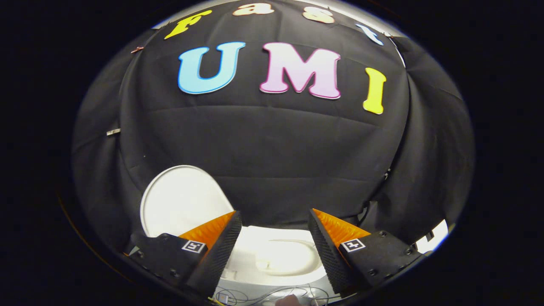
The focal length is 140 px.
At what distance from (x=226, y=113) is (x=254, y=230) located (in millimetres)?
597

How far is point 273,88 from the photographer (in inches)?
20.18

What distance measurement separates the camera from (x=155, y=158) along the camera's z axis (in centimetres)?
58.5

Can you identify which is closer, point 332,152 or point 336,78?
point 336,78

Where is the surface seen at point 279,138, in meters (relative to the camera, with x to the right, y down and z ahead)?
(0.021, -0.102, 0.616)

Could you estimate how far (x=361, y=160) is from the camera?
69.9 centimetres

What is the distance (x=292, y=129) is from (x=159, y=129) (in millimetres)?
675

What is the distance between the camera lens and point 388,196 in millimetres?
739

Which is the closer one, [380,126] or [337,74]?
[337,74]

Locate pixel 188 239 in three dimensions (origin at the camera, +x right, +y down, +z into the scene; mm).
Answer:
(-68, 73, 76)

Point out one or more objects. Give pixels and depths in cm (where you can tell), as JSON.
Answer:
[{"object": "square coded marker", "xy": [194, 245], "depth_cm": 6.3}, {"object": "toilet lid", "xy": [180, 199]}, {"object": "seat", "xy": [276, 255]}]

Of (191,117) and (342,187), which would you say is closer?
(191,117)

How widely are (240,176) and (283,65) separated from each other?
0.634m

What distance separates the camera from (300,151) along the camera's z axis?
2.130 feet

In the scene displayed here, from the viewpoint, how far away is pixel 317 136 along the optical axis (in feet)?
2.039

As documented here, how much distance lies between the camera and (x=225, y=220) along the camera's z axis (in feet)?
0.393

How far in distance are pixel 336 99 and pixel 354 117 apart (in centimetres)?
13.9

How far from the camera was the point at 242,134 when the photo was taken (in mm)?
591
